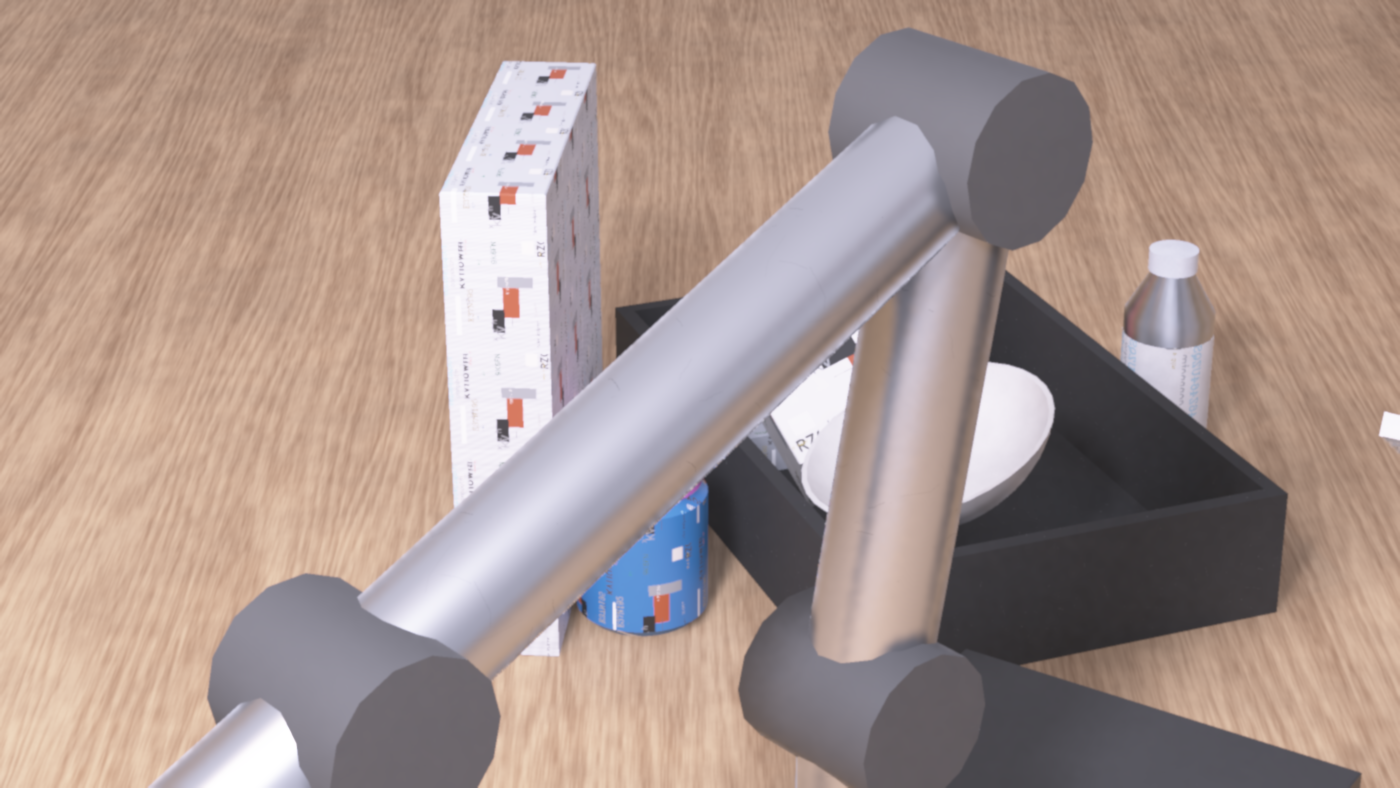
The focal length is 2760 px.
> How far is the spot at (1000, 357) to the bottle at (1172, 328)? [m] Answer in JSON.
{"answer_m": 0.17}
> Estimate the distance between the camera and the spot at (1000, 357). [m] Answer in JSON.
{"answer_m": 1.82}
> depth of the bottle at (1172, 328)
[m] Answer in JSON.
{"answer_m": 1.68}
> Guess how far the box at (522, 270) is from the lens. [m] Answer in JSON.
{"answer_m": 1.41}
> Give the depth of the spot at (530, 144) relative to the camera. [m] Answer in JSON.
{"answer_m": 1.46}
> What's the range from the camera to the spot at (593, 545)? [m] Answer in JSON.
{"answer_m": 0.96}
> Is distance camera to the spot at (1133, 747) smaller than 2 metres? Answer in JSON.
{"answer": true}
